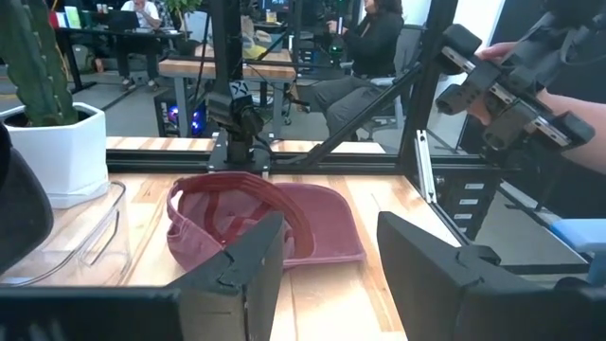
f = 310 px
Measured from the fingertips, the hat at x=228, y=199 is 0.405 meters away.
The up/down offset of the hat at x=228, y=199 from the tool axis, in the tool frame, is 0.152 meters down.
